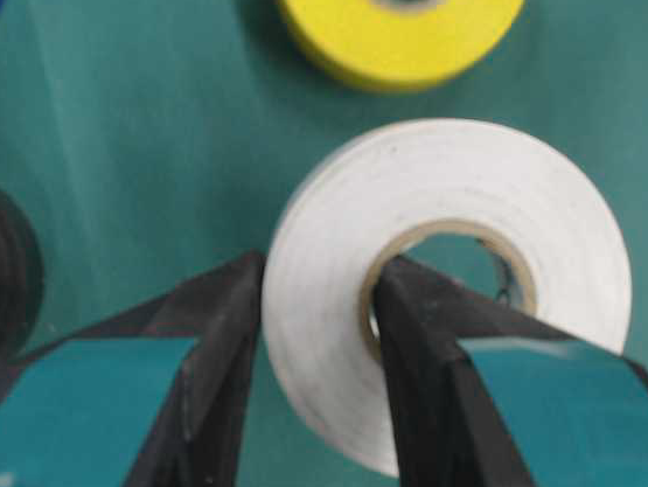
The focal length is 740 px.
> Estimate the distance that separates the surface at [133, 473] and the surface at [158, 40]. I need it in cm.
18.1 cm.
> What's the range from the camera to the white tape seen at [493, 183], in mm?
140 mm.
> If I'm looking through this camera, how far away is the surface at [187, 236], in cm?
22.9 cm.
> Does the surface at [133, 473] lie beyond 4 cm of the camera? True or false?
True.
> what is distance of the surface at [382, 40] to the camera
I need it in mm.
221 mm.
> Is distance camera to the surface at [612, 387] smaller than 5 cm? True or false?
False.
